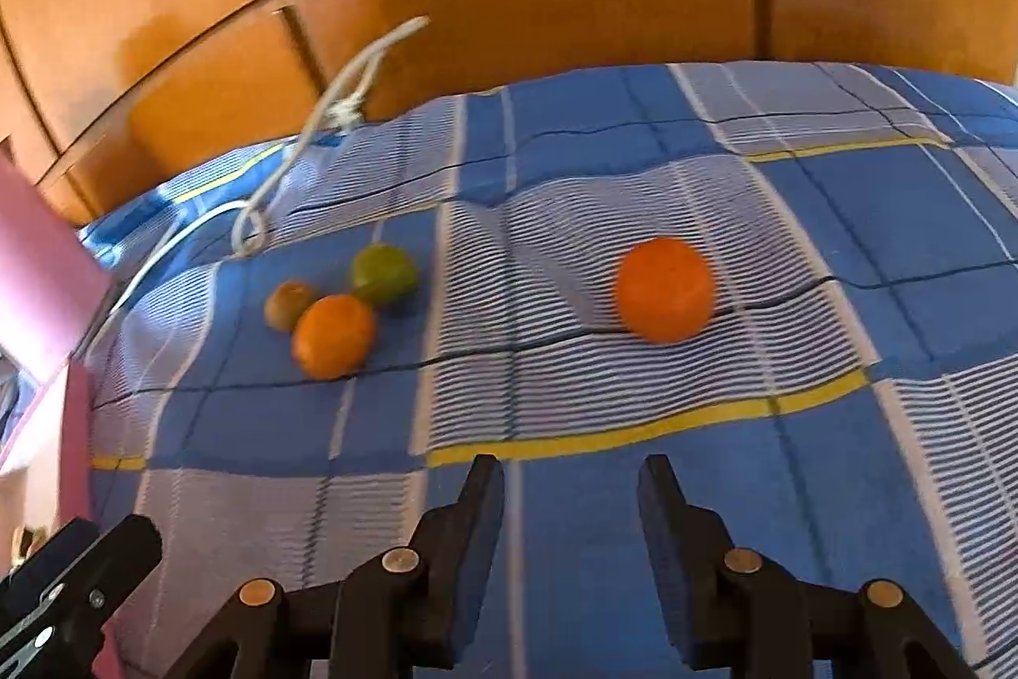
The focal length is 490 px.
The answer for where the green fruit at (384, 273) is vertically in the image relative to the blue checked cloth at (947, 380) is up.
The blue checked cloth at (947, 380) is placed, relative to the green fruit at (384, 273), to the right in this shot.
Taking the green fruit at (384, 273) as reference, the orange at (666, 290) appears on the right side in the photo.
